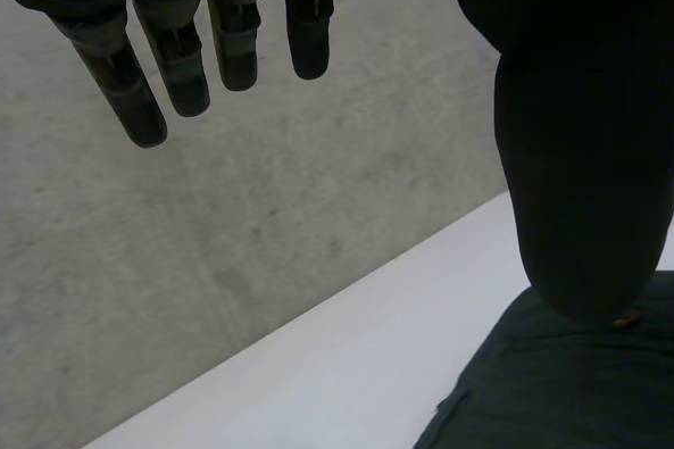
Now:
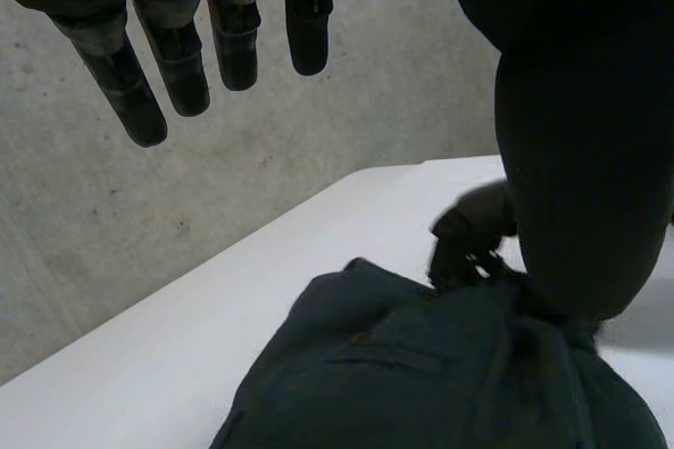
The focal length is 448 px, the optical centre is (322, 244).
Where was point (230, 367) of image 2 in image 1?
[401, 384]
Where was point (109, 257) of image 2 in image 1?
[268, 275]
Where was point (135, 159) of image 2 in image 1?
[293, 182]
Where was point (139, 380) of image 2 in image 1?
[305, 392]
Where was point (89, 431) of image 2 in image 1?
[261, 438]
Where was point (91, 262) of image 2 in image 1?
[252, 278]
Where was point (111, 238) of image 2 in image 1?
[270, 256]
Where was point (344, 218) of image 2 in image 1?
[505, 237]
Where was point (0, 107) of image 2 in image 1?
[185, 137]
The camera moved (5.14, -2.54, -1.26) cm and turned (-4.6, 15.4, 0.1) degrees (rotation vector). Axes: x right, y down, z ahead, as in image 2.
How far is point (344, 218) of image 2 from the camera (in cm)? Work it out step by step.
In image 1: (505, 237)
Lens distortion: small
Corrected for the turn = (505, 237) rotated by (4.6, -15.4, -0.1) degrees = (376, 202)
Parallax in x = 376 - 344 = 32 px
Pixels from centre = 376 - 322 = 54 px
Depth = (focal length * move right - pixels from centre * move ahead) / parallax = (448 * 5.14 - 54 * (-1.26)) / 32 = (2302.72 - (-68.04)) / 32 = 2370.76 / 32 = 74.1 cm
